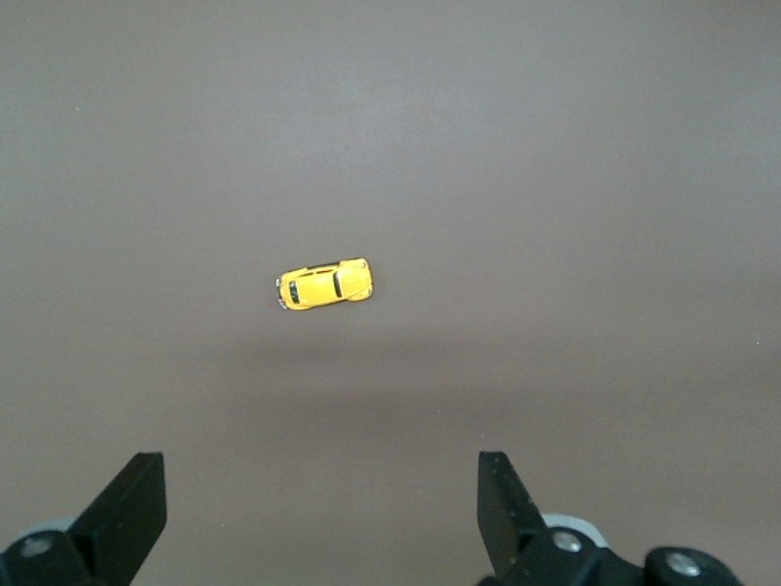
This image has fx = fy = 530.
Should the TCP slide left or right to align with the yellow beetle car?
left
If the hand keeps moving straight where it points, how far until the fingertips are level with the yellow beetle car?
43.4 centimeters
